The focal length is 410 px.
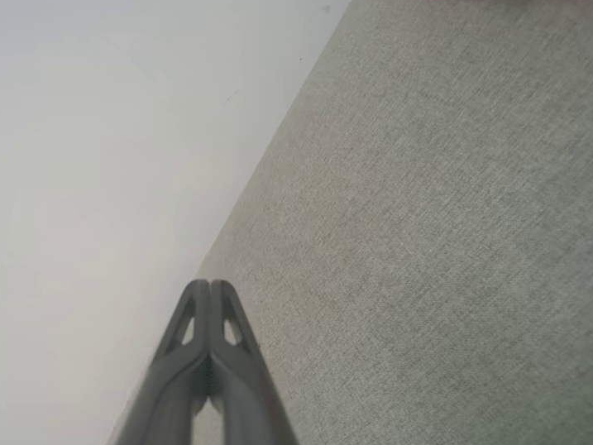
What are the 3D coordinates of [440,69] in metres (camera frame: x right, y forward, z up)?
(0.069, 0.217, 0.075)

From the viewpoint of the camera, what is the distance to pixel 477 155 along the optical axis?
18.3 cm

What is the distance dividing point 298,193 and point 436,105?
0.348ft

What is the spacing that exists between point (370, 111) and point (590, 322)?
0.512ft

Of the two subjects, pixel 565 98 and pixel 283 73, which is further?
pixel 283 73

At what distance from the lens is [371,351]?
19.1 centimetres

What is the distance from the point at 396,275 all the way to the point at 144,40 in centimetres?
44.1

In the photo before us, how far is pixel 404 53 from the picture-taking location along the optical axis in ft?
0.80

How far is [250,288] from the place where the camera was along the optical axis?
0.979ft

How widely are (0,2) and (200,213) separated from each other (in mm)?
370

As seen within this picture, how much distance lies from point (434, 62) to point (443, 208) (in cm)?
8.2

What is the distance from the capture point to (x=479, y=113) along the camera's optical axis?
189 mm

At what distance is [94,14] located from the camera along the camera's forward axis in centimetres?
44.1

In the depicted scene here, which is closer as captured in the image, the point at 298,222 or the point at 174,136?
the point at 298,222

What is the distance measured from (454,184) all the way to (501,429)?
0.302 ft

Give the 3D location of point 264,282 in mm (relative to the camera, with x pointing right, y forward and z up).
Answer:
(-23, 283, -42)

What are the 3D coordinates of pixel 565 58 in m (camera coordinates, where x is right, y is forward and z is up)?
(0.095, 0.167, 0.059)

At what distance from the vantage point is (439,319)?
6.75 inches

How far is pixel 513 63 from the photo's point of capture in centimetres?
18.4

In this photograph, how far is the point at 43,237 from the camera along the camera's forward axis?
1.686ft

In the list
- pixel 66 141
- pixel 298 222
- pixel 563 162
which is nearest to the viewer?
pixel 563 162

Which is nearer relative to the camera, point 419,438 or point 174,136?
point 419,438

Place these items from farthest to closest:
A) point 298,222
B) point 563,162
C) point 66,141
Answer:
point 66,141, point 298,222, point 563,162
